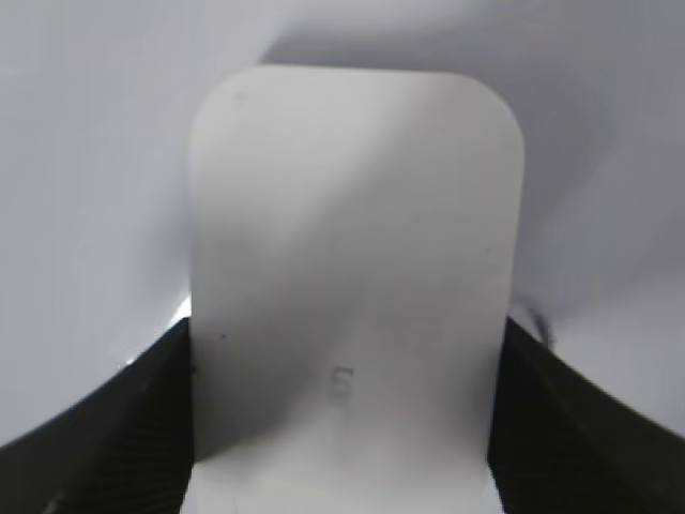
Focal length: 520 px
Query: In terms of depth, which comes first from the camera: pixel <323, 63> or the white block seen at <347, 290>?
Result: The white block seen at <347, 290>.
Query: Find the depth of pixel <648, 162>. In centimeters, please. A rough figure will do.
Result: 13 cm, roughly.
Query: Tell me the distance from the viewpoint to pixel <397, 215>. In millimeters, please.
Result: 96 mm, roughly.
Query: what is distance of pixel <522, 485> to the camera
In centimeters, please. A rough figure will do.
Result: Estimated at 9 cm.
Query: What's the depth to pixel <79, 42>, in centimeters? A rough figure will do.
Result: Close to 13 cm.
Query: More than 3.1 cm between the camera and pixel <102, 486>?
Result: Yes.
